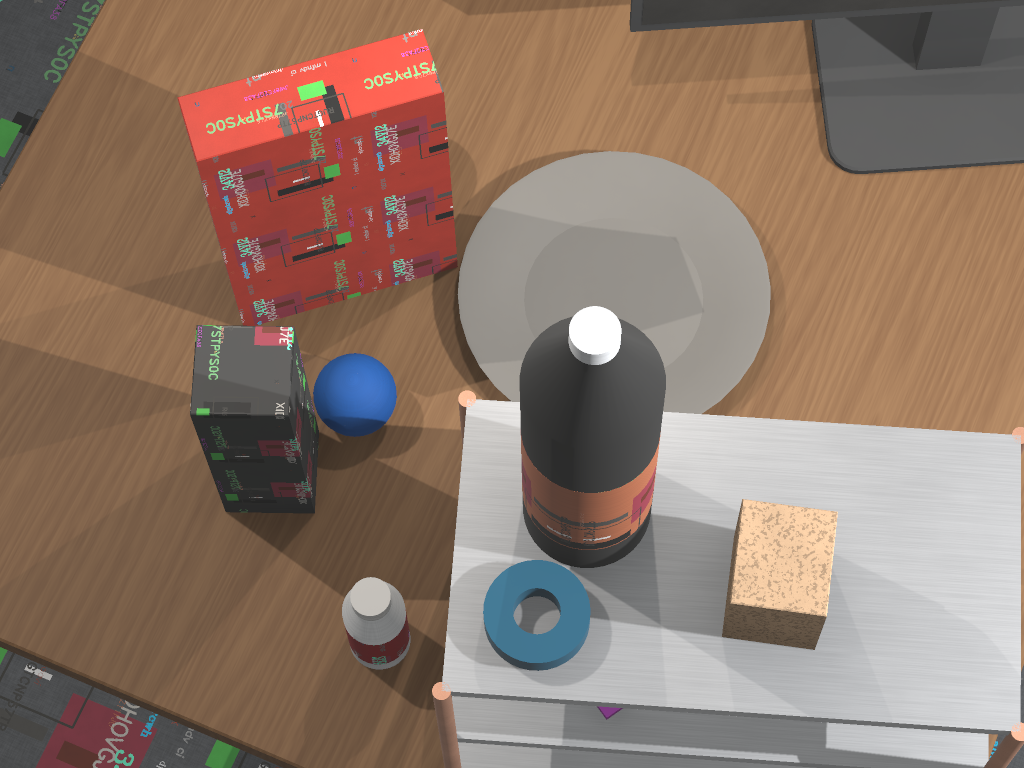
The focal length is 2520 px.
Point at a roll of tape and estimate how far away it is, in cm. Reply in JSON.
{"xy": [533, 585], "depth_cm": 168.6}
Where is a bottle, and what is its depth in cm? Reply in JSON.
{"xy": [376, 623], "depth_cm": 187.8}
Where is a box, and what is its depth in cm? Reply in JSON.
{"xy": [255, 418], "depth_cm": 181.7}
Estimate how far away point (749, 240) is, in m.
2.078
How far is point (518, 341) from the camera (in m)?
2.058
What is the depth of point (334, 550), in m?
2.003
